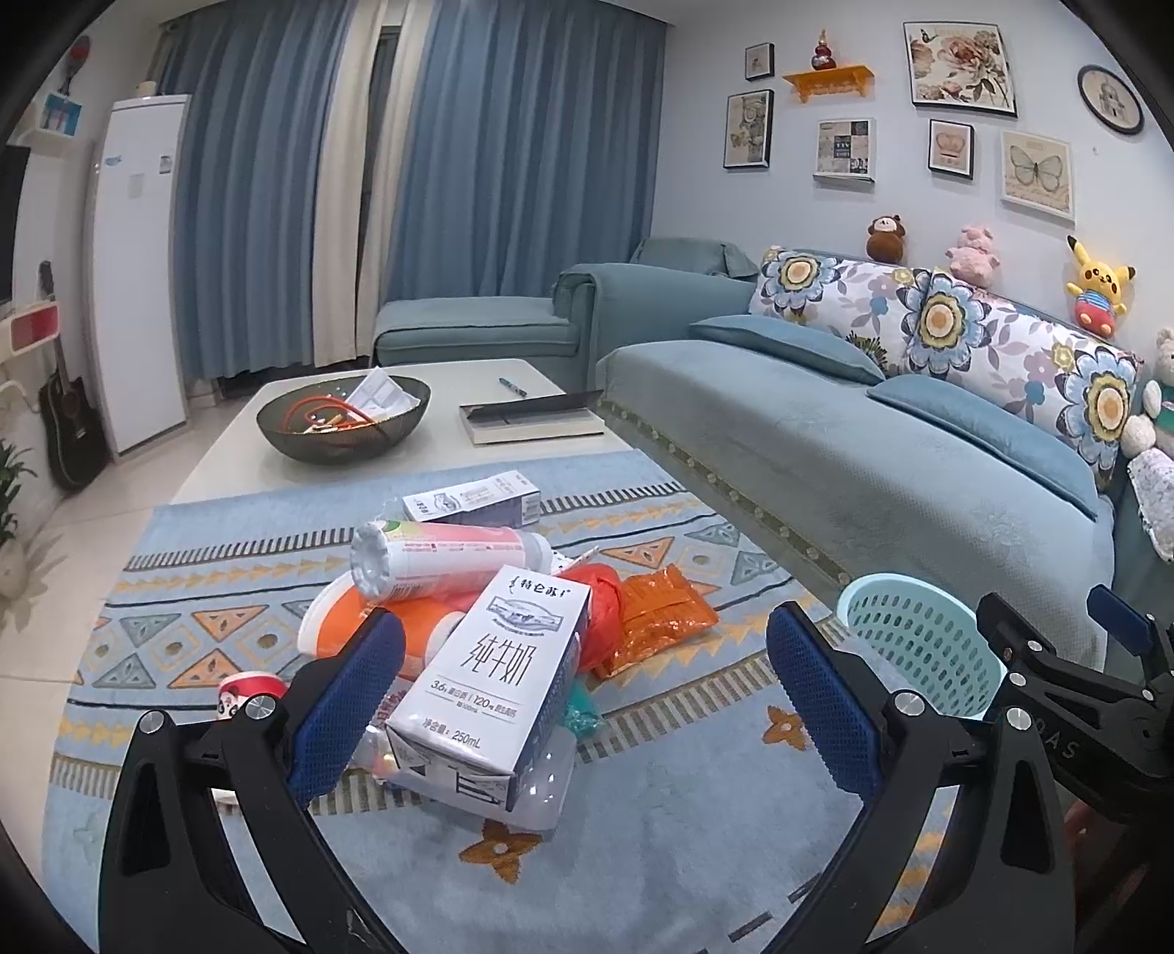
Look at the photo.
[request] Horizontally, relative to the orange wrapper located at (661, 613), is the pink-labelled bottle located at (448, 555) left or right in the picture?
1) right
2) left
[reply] 2) left
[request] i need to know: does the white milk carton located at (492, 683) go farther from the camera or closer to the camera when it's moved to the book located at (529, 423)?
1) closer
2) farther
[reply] 2) farther
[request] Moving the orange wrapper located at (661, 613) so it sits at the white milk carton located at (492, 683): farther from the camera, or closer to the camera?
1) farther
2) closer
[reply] 2) closer
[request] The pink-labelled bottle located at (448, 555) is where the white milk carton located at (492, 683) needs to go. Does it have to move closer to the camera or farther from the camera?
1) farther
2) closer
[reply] 1) farther
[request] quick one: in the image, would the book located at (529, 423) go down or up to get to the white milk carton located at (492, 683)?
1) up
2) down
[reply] 2) down
